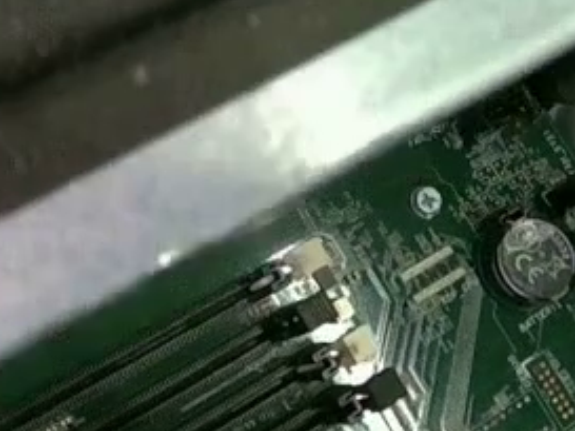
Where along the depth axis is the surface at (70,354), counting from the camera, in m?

roughly 0.176 m

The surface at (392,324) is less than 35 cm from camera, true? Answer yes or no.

yes

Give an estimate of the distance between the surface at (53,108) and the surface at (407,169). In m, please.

roughly 0.178 m

